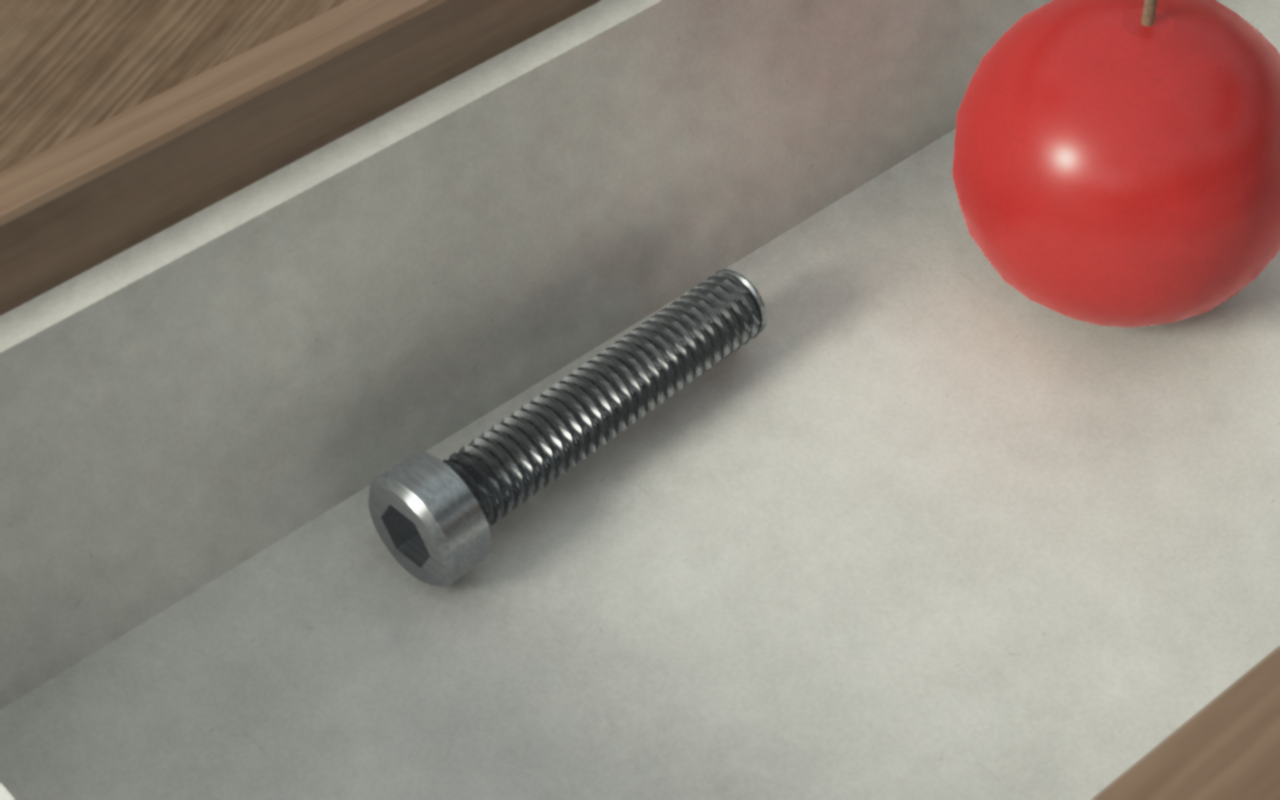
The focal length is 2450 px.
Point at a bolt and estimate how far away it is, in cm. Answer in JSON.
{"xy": [555, 431], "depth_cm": 47.5}
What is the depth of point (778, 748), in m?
0.441
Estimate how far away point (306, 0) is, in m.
2.922
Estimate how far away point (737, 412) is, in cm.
50.3
